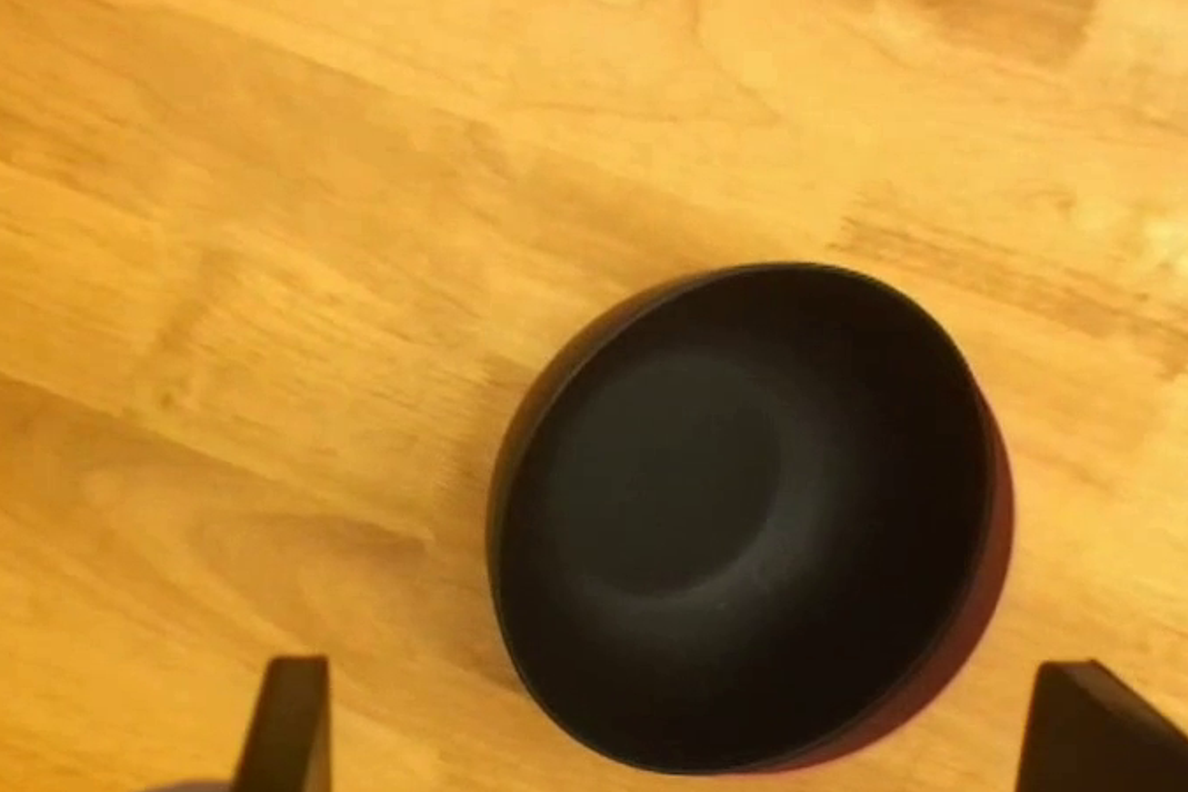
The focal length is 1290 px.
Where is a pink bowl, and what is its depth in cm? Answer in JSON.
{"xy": [968, 623], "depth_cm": 43.3}
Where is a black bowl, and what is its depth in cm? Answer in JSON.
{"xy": [711, 507], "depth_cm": 48.2}
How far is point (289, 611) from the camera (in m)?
0.52
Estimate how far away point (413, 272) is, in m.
0.49
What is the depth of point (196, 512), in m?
0.52
